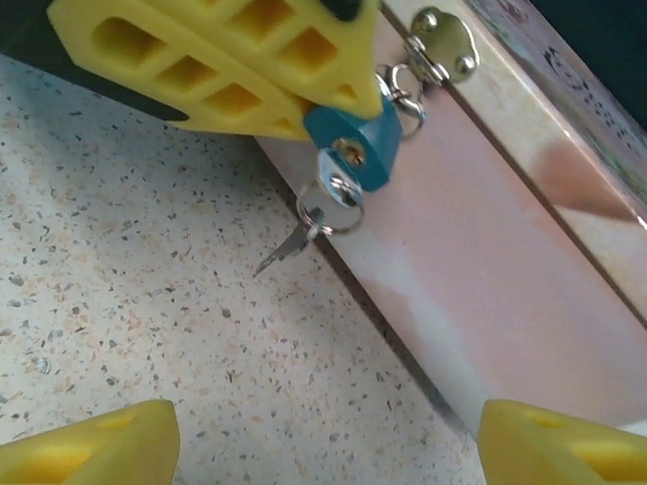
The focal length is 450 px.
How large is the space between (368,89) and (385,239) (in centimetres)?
7.3

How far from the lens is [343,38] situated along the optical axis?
0.254ft

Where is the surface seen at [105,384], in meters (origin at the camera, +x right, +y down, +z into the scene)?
(-0.070, 0.046, 0.141)

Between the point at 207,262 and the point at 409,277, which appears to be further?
the point at 207,262

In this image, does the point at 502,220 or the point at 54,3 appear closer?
the point at 54,3

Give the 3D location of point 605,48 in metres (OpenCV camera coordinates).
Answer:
(0.315, -0.217, 0.501)

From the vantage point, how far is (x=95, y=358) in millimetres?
143

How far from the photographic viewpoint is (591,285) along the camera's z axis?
0.126 meters

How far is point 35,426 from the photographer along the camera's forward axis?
12.7 centimetres

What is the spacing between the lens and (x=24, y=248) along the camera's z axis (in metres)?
0.150

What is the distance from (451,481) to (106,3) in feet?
0.644

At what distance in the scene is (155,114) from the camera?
0.304ft

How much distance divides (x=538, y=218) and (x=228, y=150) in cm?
14.1

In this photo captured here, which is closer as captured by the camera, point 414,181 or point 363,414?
point 414,181

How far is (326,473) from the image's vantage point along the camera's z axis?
0.159 metres

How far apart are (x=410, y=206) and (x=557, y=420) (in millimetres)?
83

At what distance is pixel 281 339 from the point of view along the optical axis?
0.581ft
